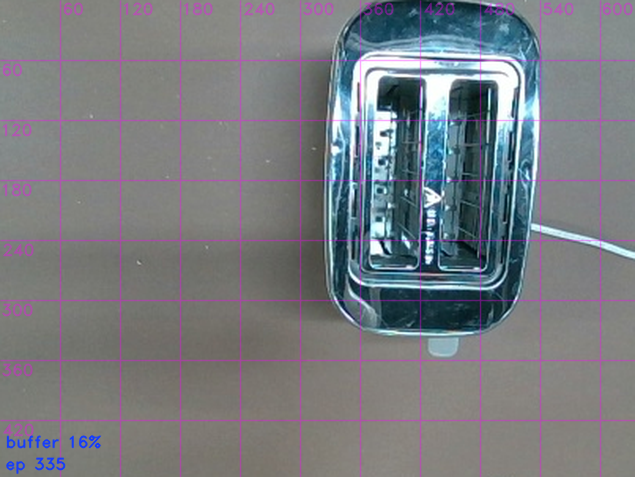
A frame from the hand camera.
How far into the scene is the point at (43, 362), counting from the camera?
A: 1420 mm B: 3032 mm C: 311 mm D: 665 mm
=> D
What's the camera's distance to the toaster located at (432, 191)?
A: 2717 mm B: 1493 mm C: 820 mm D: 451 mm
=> D
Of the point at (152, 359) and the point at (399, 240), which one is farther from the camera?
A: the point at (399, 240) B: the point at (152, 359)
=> B
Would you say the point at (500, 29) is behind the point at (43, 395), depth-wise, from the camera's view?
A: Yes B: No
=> B
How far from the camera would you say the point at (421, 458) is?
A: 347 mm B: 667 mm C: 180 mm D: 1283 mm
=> B
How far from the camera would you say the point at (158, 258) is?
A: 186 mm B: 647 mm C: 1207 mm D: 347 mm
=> B
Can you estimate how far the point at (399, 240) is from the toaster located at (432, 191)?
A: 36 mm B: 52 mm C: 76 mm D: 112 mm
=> B
